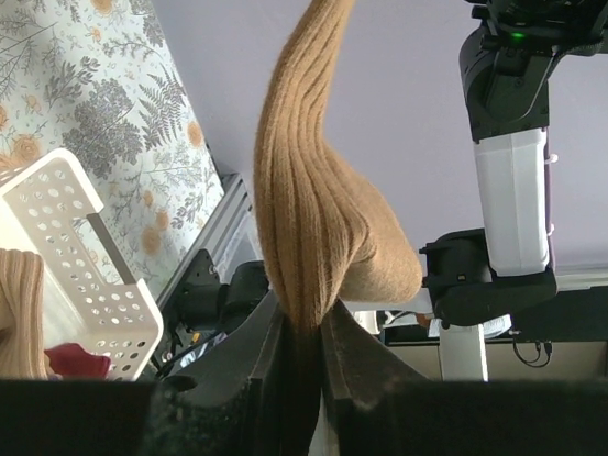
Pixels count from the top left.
> How far away from the viewer does the spot at [460, 190] sit?
Options: 180 cm | 86 cm | 41 cm
86 cm
> How far away from the viewer does the spot at [439, 74] sit?
Options: 74 cm | 40 cm | 22 cm
74 cm
> How far away from the viewer does the spot at [576, 307] sit?
Options: 138 cm | 194 cm | 99 cm
99 cm
> How far away from the viewer does the spot at [557, 126] sit?
Options: 42 cm | 73 cm
73 cm
> How far away from the viewer does the spot at [262, 88] sit?
Options: 43 cm | 24 cm | 80 cm
80 cm
> How far away from the viewer does the spot at [119, 134] sit?
Options: 116 cm | 58 cm | 164 cm | 82 cm
58 cm
